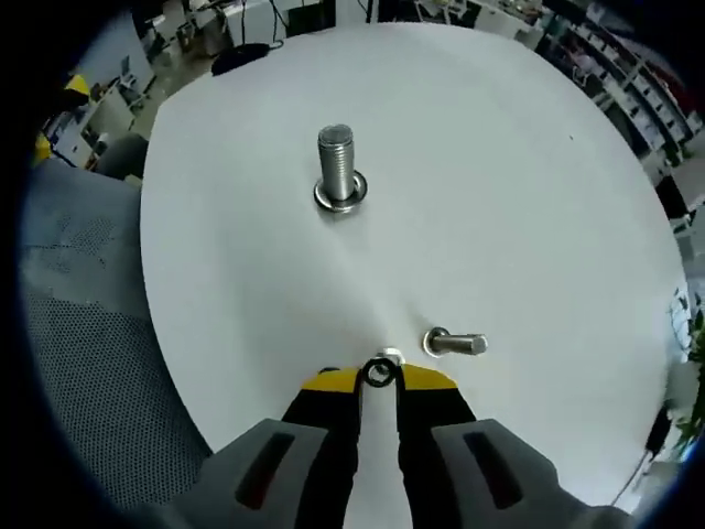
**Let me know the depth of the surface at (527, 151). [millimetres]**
205 millimetres.

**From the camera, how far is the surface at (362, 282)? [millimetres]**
152 millimetres.

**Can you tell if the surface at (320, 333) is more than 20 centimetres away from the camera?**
No.

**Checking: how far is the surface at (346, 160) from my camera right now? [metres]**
0.117 metres.

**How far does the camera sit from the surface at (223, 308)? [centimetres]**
14.1 centimetres.

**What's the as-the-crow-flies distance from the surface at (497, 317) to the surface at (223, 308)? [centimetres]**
19.9 centimetres.

